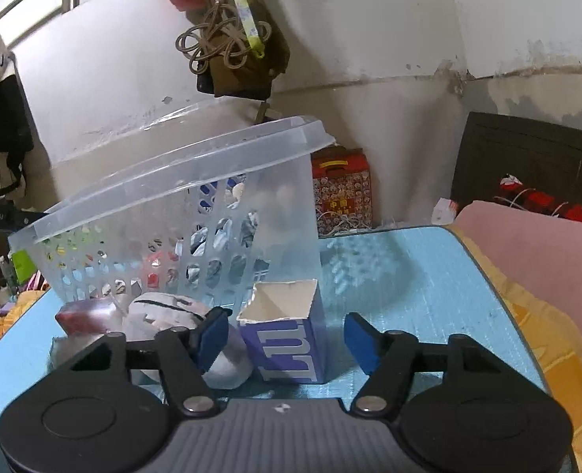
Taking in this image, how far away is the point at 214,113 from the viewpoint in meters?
0.941

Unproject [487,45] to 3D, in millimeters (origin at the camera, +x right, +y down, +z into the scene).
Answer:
(731, -720, 737)

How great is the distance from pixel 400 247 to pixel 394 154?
2.949ft

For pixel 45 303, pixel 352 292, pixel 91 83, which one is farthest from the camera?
pixel 91 83

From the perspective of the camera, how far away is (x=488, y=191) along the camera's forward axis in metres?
0.846

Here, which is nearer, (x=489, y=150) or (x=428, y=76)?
(x=489, y=150)

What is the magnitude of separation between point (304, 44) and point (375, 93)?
31.1 cm

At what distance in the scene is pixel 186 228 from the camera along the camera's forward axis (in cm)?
15.8

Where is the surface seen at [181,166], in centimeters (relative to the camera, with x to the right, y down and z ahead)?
(-5.4, -3.5, 13.6)

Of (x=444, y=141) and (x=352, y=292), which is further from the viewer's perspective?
(x=444, y=141)

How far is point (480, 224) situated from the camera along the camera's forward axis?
0.653 metres

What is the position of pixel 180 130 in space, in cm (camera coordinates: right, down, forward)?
(-39.0, -38.1, 95.0)

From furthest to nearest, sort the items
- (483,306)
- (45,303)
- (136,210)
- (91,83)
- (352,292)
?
(91,83)
(45,303)
(352,292)
(483,306)
(136,210)

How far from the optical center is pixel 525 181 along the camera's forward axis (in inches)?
26.41

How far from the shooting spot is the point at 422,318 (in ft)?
0.585

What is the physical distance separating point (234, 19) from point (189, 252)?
0.762m

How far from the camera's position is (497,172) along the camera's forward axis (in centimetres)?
80.3

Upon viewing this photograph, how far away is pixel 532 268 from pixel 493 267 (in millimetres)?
98

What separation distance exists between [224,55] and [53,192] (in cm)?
95.1

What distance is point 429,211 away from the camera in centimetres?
114.8

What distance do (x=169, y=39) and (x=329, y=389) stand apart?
44.73 inches

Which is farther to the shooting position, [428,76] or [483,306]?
[428,76]

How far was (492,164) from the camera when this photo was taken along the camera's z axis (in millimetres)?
831
